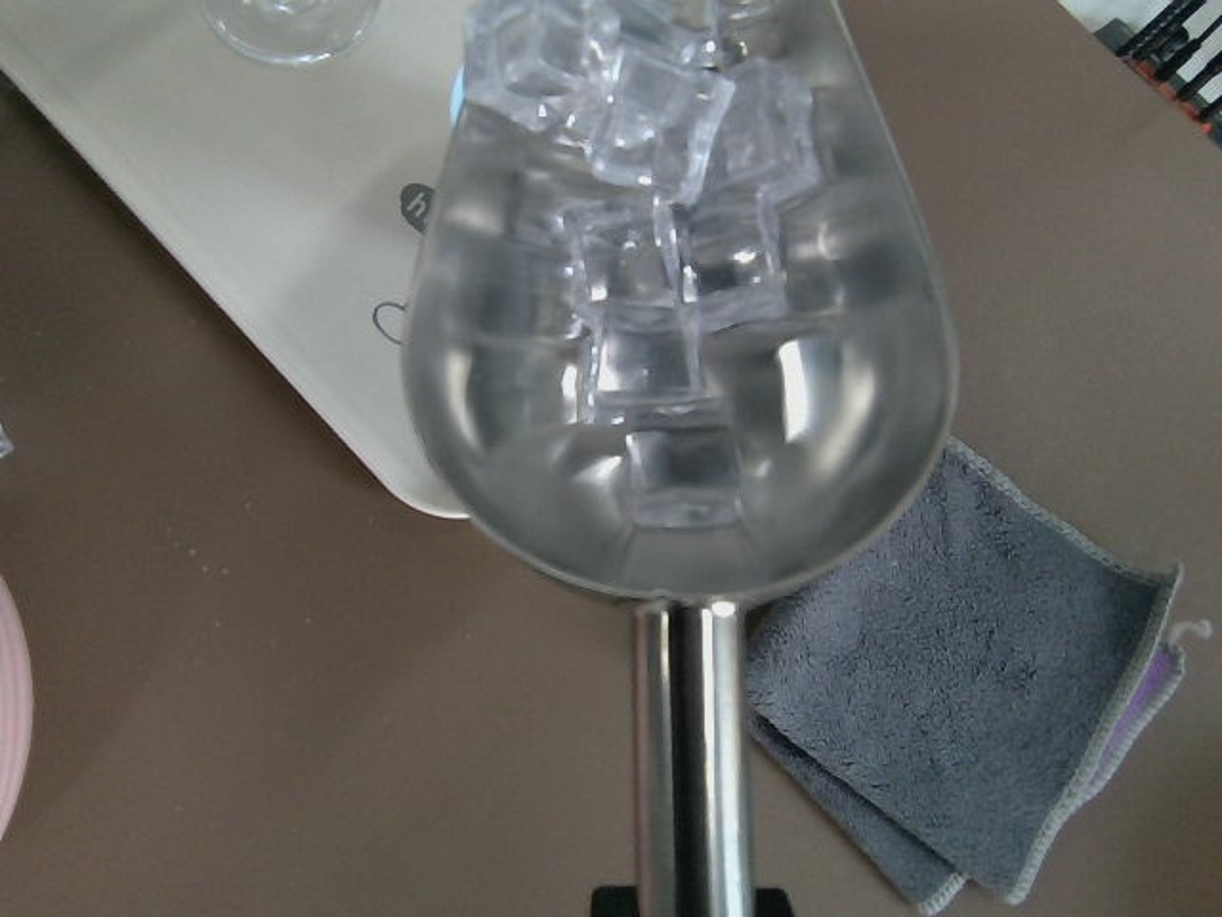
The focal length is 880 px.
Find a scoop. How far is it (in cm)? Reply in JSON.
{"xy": [762, 440], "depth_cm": 14.7}
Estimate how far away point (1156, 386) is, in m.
0.34
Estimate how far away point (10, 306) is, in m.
0.32
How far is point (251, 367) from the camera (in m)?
0.32
